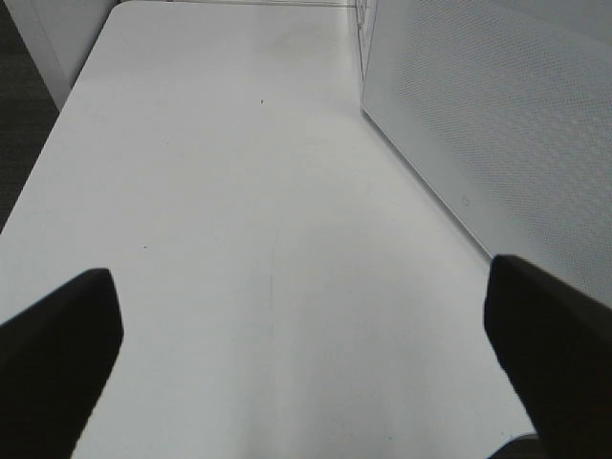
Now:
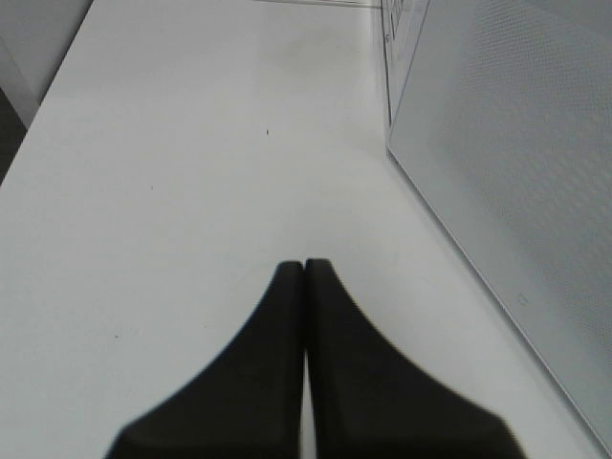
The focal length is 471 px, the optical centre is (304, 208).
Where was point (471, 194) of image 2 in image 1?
[424, 126]
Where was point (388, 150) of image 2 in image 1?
[363, 111]
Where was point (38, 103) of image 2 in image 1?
[70, 87]
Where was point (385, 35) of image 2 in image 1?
[359, 25]
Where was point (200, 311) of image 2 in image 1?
[212, 228]
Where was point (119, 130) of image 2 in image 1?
[139, 104]
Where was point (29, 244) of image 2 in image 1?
[72, 187]
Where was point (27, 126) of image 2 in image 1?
[60, 110]
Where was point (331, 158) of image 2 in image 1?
[315, 118]
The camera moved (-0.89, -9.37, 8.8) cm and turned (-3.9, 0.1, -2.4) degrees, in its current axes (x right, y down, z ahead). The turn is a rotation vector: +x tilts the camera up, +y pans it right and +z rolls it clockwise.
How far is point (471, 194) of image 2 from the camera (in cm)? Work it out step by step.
Match in image 1: (424, 126)
Lens distortion: small
Corrected for the turn = (424, 126) rotated by (3.9, -0.1, 2.4) degrees = (429, 98)
Disparity in y = 98 - 194 = -96 px
Pixels from centre = 98 - 208 = -110 px
Depth = (focal length * move down - pixels from centre * move ahead) / disparity = (471 * (-9.37) - (-110) * 8.8) / (-96) = (-4413.27 - (-968)) / (-96) = -3445.27 / (-96) = 35.9 cm
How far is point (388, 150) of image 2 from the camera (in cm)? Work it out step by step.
Match in image 1: (363, 111)
Lens distortion: small
Corrected for the turn = (363, 111) rotated by (3.9, -0.1, 2.4) degrees = (368, 80)
Disparity in y = 80 - 150 = -70 px
Pixels from centre = 80 - 208 = -128 px
Depth = (focal length * move down - pixels from centre * move ahead) / disparity = (471 * (-9.37) - (-128) * 8.8) / (-70) = (-4413.27 - (-1126.4)) / (-70) = -3286.87 / (-70) = 47.0 cm
